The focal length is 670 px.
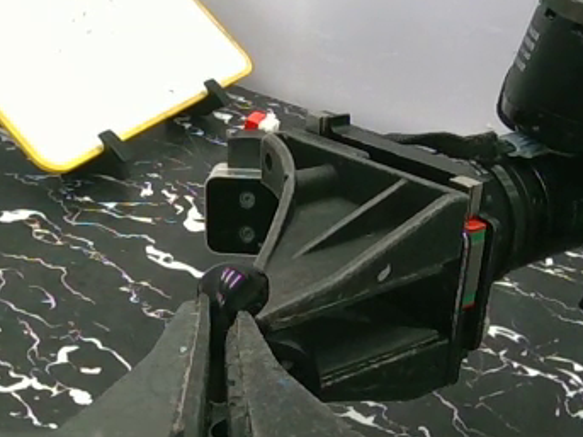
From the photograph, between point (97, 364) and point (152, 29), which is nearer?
point (97, 364)

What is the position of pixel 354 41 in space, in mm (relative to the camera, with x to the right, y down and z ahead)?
(62, -178, 688)

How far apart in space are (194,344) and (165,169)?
0.455 metres

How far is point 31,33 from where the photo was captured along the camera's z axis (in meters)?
0.536

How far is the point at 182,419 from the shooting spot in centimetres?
8.5

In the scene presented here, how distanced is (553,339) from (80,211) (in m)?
0.340

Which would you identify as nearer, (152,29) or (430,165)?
(430,165)

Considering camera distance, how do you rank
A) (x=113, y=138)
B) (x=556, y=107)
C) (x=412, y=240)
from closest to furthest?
(x=412, y=240) < (x=556, y=107) < (x=113, y=138)

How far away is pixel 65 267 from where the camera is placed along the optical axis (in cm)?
43.4

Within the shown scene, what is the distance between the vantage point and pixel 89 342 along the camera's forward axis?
38.1 cm

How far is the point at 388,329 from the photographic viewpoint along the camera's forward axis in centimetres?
22.5

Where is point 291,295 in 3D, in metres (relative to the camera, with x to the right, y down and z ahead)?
(0.000, 0.021, 0.187)

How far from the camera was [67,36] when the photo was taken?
560mm

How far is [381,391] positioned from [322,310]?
0.045 m

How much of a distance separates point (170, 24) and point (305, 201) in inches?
18.34

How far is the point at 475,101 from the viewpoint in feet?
2.152

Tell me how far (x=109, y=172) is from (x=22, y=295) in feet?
0.533

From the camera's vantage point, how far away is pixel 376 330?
0.224 meters

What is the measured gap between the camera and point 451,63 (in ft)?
2.140

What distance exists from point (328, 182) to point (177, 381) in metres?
0.160

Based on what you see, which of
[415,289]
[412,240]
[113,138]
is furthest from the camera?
[113,138]

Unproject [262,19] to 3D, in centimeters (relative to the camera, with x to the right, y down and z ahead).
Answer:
(-3.2, -21.4, 72.6)

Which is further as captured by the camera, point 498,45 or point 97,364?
point 498,45
